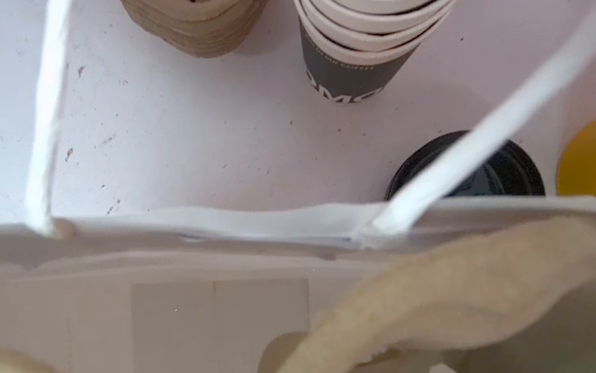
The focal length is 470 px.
From where the camera stands, is point column 317, row 46 or point column 285, row 152 closer? Point column 317, row 46
Estimate how far from the lens point column 162, row 105 is. In metres, please. 0.375 meters
How much is the distance from point column 285, row 152 to point column 90, row 183? In metres, please. 0.159 meters
